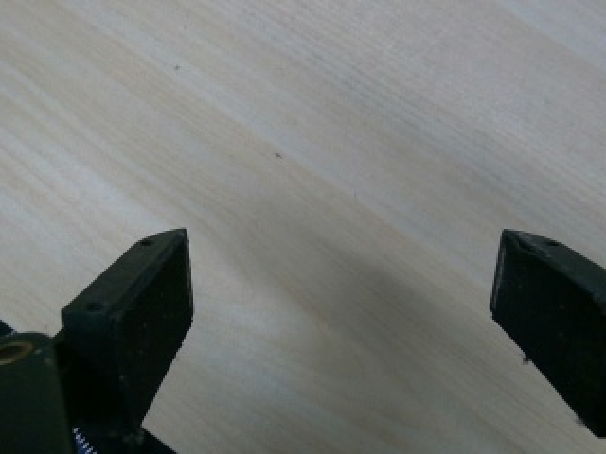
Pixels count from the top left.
What's the z-distance of pixel <199, 375> from the camera, in metres? roughly 0.149 metres
Q: distance between pixel <400, 34> and pixel <199, 375>, in metres? roughly 0.140 metres
how far is it pixel <330, 123> to pixel <118, 254>
Measure in metres. roughly 0.091 metres
Less than 0.074 metres between the lens and pixel <124, 69>? Return a boolean. false
distance from camera to pixel <118, 254>, in metres? roughly 0.151 metres
Tell me the distance from the viewpoint to pixel <213, 299>. Measure in metres. roughly 0.148 metres
Pixel <72, 201> from pixel <213, 299>, distance, in metres? roughly 0.064 metres
